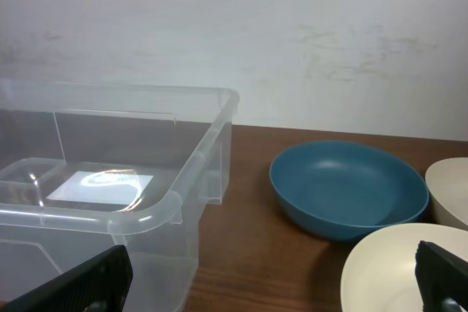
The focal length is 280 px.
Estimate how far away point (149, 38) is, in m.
0.57
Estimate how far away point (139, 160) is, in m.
0.46
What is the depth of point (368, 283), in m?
0.26
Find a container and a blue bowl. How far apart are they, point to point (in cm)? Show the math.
Container: at (110, 153), depth ~ 45.6 cm
Blue bowl: at (351, 191), depth ~ 41.5 cm
Gap across the image ~ 38.1 cm
Depth gap = 45.6 - 41.5 = 4.1 cm
Straight-line distance = sqrt(gap across the image**2 + depth gap**2) = sqrt(38.1**2 + 4.1**2) = 38.3 cm
